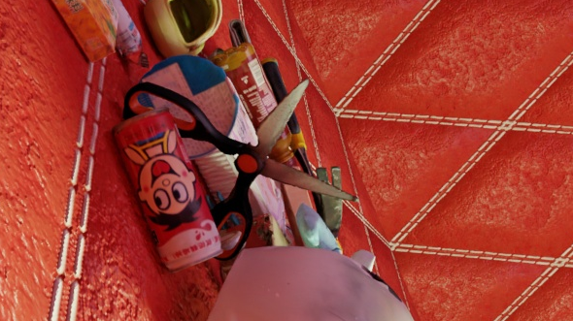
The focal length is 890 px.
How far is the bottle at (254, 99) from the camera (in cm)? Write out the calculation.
Opposite edges: (218, 49), (288, 161)
Real span ≈ 17.2 cm
Span in the image = √((288 - 218)² + (161 - 49)²) = 132 px
Depth = focal length · real span / span in the image = 890 · 17.2 / 132 = 116.0 cm
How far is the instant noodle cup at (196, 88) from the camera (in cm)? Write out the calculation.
Opposite edges: (157, 62), (228, 135)
Real span ≈ 10.0 cm
Span in the image = √((228 - 157)² + (135 - 62)²) = 102 px
Depth = focal length · real span / span in the image = 890 · 10.0 / 102 = 87.3 cm
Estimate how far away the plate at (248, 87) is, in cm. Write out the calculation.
Opposite edges: (217, 48), (265, 119)
Real span ≈ 12.1 cm
Span in the image = √((265 - 217)² + (119 - 48)²) = 86 px
Depth = focal length · real span / span in the image = 890 · 12.1 / 86 = 125.2 cm
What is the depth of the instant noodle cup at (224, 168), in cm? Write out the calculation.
Opposite edges: (238, 105), (289, 236)
Real span ≈ 16.2 cm
Span in the image = √((289 - 238)² + (236 - 105)²) = 141 px
Depth = focal length · real span / span in the image = 890 · 16.2 / 141 = 102.3 cm
